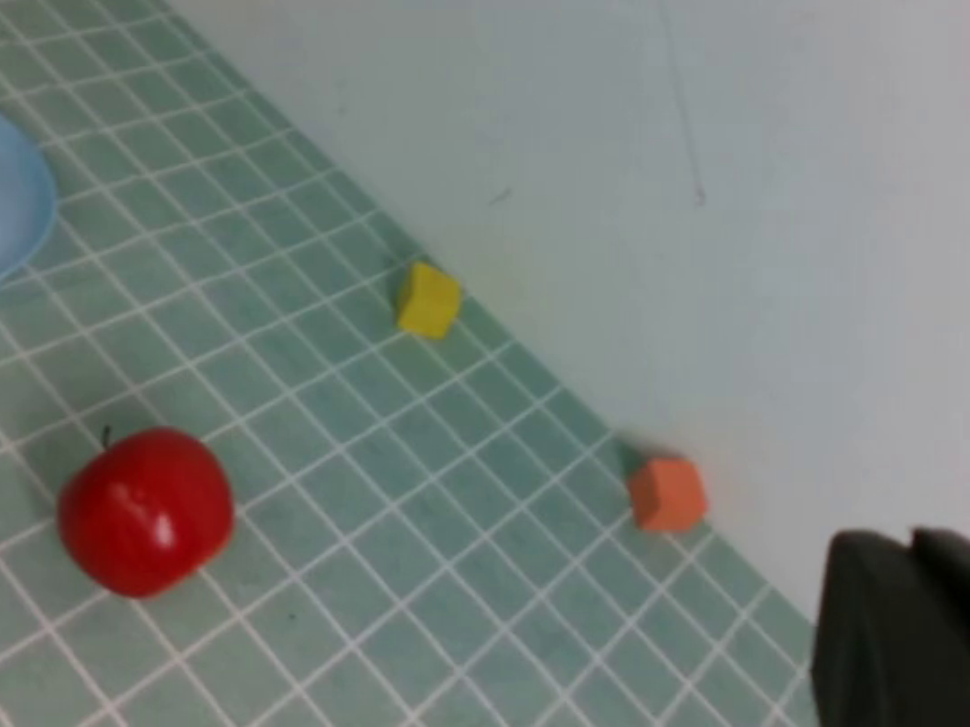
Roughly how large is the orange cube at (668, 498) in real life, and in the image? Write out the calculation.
Real size ≈ 4.9 cm
Edges: (660, 458), (675, 530)
Size in the image = √((675 - 660)² + (530 - 458)²) = 74 px
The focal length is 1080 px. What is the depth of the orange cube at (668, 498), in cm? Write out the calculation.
Distance = focal length × real size / size in the image = 1080 × 4.9 / 74 = 71.5 cm
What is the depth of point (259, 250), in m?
0.74
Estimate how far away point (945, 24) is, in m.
0.50
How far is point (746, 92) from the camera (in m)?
0.58
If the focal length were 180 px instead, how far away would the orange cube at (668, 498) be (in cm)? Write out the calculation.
Distance = focal length × real size / size in the image = 180 × 4.9 / 74 = 11.9 cm
